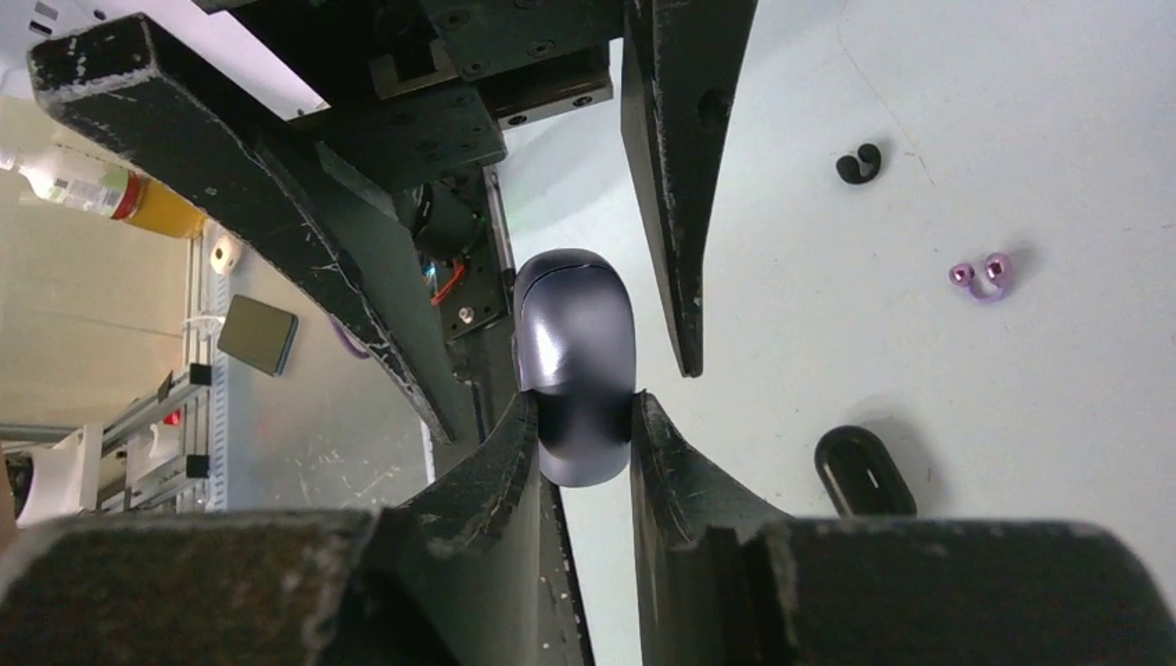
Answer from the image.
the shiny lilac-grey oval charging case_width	2.9 cm
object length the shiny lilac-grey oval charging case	5.9 cm
